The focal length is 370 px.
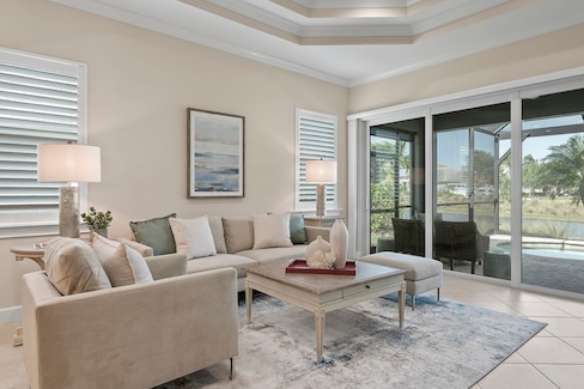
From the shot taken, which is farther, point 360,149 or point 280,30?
point 360,149

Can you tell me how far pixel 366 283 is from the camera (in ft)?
9.14

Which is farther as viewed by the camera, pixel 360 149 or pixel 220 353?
pixel 360 149

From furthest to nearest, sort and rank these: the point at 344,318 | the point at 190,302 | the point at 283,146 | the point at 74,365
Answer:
the point at 283,146 → the point at 344,318 → the point at 190,302 → the point at 74,365

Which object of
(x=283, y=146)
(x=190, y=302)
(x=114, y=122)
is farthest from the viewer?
(x=283, y=146)

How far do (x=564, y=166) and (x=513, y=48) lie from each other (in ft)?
4.88

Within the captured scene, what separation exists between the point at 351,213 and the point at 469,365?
3.89 m

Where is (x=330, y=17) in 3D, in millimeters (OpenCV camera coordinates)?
(447, -2006, 4212)

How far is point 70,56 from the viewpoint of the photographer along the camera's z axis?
143 inches

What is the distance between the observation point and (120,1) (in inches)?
147

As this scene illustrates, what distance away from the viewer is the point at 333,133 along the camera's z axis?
19.8ft

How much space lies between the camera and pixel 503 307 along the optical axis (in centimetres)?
361

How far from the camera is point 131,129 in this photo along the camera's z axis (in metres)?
4.01

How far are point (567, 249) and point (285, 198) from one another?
3.47 metres

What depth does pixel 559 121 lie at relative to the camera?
13.1 ft

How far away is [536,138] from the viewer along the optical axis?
164 inches

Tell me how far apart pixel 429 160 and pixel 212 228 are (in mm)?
3137

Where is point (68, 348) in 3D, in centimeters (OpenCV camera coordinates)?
(-99, 69, 171)

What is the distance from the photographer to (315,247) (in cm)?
316

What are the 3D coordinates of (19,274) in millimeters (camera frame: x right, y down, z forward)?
(-2393, 708, 3421)

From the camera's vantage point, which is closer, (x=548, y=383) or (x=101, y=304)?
(x=101, y=304)

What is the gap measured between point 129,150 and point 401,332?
320cm

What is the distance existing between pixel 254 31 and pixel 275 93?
1.07m
